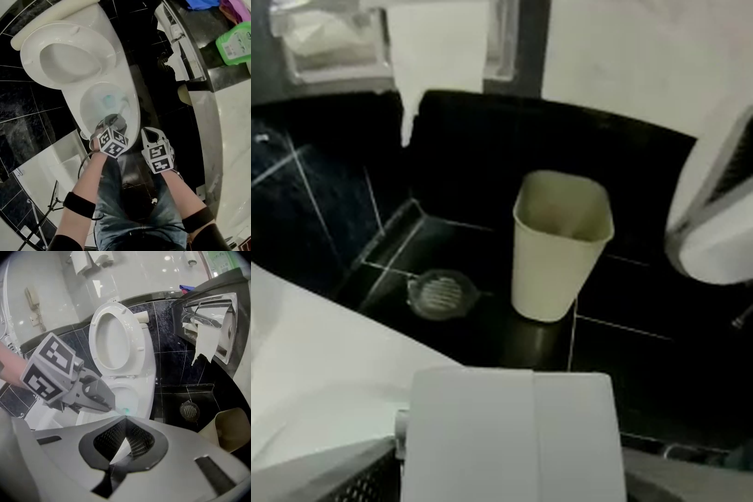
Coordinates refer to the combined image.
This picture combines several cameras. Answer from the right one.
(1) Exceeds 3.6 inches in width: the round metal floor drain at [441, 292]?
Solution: Yes.
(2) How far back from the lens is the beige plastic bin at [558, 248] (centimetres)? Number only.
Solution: 51.3
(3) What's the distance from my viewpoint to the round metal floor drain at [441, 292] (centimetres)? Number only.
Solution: 82.7
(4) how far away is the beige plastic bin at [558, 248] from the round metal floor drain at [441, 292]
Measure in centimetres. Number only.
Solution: 40.8
